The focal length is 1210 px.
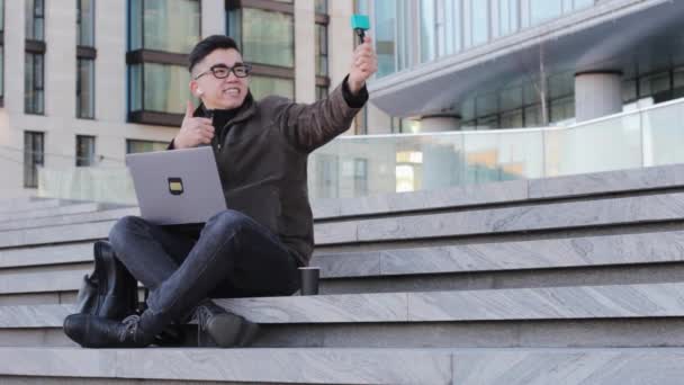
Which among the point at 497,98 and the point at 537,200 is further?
the point at 497,98

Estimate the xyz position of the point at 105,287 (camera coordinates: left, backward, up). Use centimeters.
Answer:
(108, -556, -44)

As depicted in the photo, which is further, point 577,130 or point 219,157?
point 577,130

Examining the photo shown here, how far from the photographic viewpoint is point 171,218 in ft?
18.0

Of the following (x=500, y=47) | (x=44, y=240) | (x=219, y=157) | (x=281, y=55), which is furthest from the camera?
(x=281, y=55)

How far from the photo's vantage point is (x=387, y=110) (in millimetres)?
28250

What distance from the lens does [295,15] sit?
145 feet

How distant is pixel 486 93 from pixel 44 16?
1818cm

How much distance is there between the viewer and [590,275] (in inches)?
209

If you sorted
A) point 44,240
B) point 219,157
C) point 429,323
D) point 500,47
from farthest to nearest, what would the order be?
point 500,47 → point 44,240 → point 219,157 → point 429,323

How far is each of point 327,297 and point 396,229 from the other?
227 cm

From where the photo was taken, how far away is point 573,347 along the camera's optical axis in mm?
4391

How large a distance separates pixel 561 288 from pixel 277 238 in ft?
4.74

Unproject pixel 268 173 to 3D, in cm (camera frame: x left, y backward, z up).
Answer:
(34, -562, 9)

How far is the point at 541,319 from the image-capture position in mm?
4402

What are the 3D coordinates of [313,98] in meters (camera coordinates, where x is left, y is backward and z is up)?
(1.05, -44.28, 3.42)

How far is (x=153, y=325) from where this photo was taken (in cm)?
516

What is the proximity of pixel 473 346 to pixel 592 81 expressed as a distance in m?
18.7

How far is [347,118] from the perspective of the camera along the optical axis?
5270mm

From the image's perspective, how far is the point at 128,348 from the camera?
5359mm

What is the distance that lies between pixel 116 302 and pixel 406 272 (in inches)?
55.1

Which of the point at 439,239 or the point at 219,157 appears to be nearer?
the point at 219,157

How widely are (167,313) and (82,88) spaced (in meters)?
35.6
